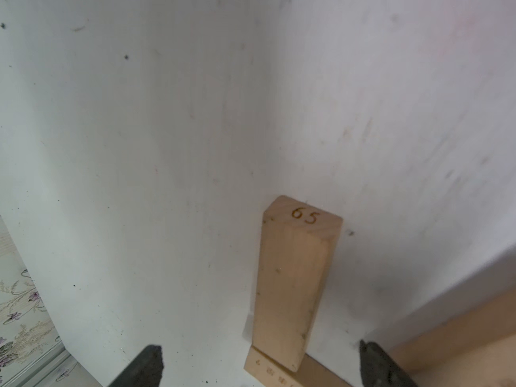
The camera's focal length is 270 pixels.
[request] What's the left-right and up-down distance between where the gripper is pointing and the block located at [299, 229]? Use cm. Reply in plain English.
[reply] 1.1 centimeters to the right and 4.4 centimeters up, then it's aligned.
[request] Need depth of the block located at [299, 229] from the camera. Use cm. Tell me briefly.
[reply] Somewhere near 8.4 centimeters.
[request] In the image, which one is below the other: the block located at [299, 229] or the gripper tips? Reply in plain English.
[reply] The gripper tips appear below the block located at [299, 229] in the image.
